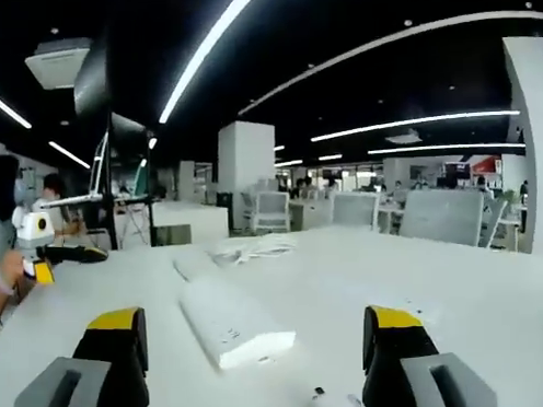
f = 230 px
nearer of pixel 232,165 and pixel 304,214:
Pixel 304,214
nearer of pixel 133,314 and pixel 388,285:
Pixel 133,314
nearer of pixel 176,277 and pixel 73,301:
Pixel 73,301
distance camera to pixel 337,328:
26.1 centimetres
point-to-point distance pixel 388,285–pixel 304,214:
283.2 centimetres
